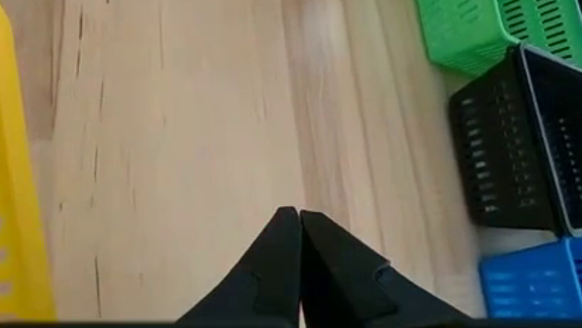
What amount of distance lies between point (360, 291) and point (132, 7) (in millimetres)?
161

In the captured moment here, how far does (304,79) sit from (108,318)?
0.483ft

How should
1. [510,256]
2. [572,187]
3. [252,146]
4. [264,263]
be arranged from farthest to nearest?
1. [572,187]
2. [510,256]
3. [252,146]
4. [264,263]

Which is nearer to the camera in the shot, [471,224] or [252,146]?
[252,146]

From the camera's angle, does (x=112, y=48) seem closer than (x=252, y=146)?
Yes

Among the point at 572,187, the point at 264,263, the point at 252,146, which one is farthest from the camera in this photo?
the point at 572,187

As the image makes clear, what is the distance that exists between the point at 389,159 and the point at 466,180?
68 millimetres

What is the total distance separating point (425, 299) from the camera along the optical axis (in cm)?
6.7

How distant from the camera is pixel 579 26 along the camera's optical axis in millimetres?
365

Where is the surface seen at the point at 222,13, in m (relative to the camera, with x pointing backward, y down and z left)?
(-0.215, -0.072, 0.033)

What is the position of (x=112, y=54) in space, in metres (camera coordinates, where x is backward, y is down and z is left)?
(-0.174, -0.043, 0.070)

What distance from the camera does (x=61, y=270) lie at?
147 millimetres

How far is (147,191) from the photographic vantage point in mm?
173

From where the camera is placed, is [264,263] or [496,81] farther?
[496,81]

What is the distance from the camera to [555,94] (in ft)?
1.151

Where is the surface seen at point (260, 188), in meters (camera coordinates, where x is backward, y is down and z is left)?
(-0.209, 0.011, 0.014)

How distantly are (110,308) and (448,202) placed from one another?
0.717ft

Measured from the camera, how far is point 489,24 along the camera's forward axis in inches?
10.92

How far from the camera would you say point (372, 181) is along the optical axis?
263 millimetres

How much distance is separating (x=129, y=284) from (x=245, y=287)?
0.359 ft

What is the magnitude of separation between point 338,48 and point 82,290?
18.4cm

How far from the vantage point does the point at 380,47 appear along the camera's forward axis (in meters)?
0.289

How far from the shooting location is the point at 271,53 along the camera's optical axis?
231mm
